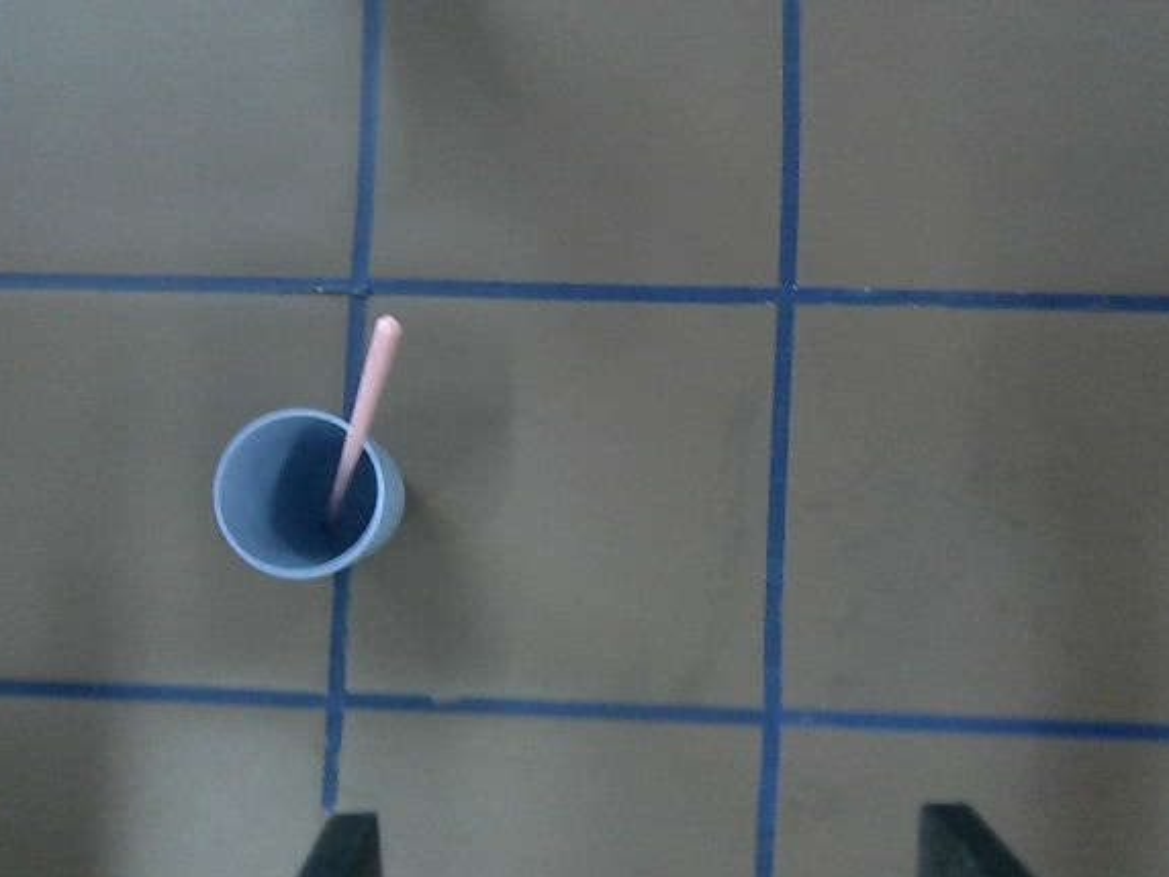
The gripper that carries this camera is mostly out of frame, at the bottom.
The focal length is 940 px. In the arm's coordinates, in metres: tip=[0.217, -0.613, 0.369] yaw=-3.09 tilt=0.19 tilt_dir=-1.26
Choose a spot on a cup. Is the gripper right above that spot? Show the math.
Cup: at (276, 469)
Where the gripper would land: (632, 653)
Gap right in the image: about -0.182 m
Gap up in the image: about 0.101 m
Image right, in the arm's axes = (cos(yaw), sin(yaw)) = (cos(-3.09), sin(-3.09)) = (-0.999, -0.052)
Image up, in the arm's axes = (-sin(yaw), cos(yaw)) = (0.052, -0.999)
Move = gap right * image right + gap up * image up = -0.182 * (-0.999, -0.052) + 0.101 * (0.052, -0.999) = (0.187, -0.091) m
New position = tip + move = (0.217, -0.613) + (0.187, -0.091) = (0.404, -0.704) m
Distance to move = sqrt(0.187^2 + (-0.091)^2) = 0.208 m
Lined up (within 0.02 m)? 0.208 >= 0.02, so no
